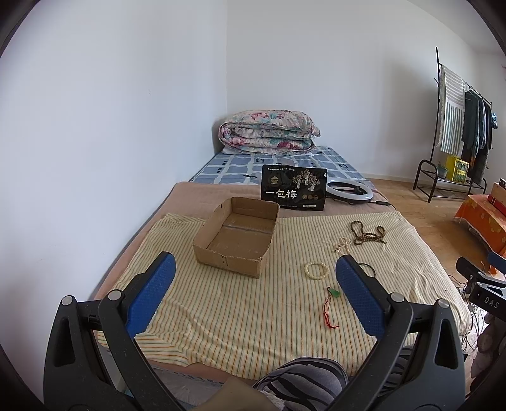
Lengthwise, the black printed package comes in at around 9.2 inches.
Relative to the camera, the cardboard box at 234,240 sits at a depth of 21.0 inches.
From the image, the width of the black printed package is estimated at 5.9 inches.
